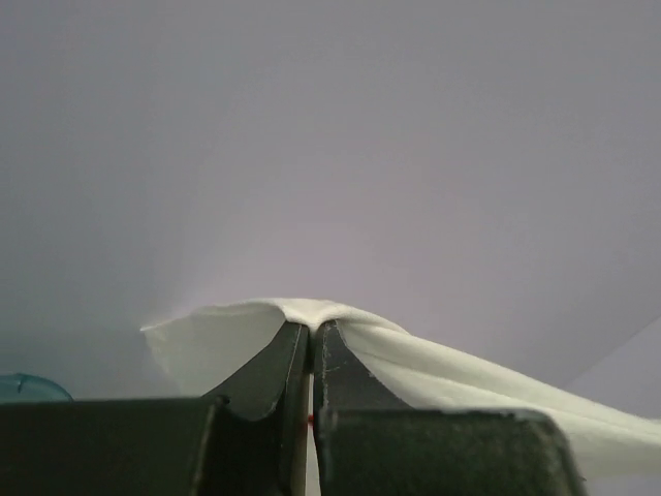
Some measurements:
What's the spatial distance between pixel (588, 123) and pixel (109, 282), in cm? Format: JSON
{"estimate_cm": 54.8}
Which is nearer to us in this shot, pixel (109, 282) or pixel (0, 161)? Format: JSON
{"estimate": "pixel (0, 161)"}
Has pixel (637, 265) got more than 100 cm of space between it and the camera? Format: JSON
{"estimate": false}
distance from camera to pixel (225, 216), in cm? Format: JSON
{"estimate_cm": 41.3}
camera distance: pixel (162, 396) less than pixel (38, 385)? Format: JSON
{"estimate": false}
Can you measure pixel (0, 161) to pixel (162, 396), in cm? Format: JSON
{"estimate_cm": 39.7}
How far away from the viewer does pixel (588, 123) sit, in cm? Format: JSON
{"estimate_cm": 43.0}
